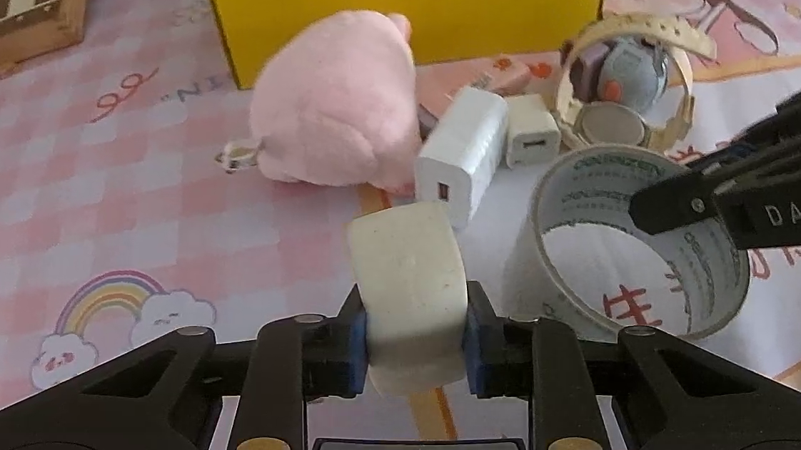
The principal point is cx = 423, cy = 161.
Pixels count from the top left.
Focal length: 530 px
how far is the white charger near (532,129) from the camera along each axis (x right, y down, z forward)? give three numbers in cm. [5.6, -1.8, 26.1]
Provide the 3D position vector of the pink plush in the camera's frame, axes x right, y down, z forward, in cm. [-3.6, -2.9, 21.9]
